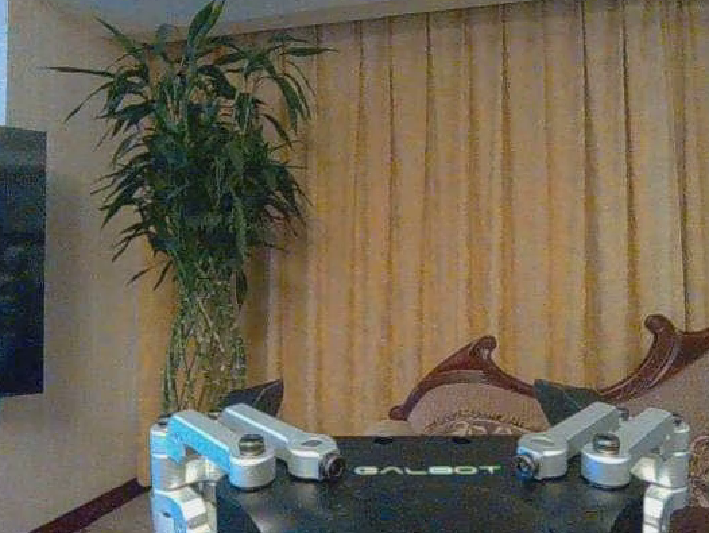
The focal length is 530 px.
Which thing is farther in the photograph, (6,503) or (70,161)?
(70,161)

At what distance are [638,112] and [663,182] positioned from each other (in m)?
0.314

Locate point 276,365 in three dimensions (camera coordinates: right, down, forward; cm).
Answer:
(-36.3, 46.6, 253.8)

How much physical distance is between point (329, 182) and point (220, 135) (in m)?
0.717

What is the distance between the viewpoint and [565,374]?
2.194 m

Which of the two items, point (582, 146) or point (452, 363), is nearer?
point (452, 363)

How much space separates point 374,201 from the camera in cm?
247.3

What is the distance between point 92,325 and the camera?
98.71 inches

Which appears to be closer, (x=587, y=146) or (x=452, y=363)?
(x=452, y=363)

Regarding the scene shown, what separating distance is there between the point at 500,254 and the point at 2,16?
2.209 m

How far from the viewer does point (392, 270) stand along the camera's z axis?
244.1 cm

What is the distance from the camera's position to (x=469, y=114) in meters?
2.362

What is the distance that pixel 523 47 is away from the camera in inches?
90.85

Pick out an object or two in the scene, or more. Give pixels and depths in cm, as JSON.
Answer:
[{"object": "tall plant", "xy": [205, 205], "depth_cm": 188.1}]

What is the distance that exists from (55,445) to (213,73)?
66.22 inches

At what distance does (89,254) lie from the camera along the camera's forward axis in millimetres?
2492

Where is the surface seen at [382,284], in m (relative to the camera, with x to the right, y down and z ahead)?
(0.132, 0.080, 2.453)

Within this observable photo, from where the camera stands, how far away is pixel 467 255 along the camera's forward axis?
7.620 feet
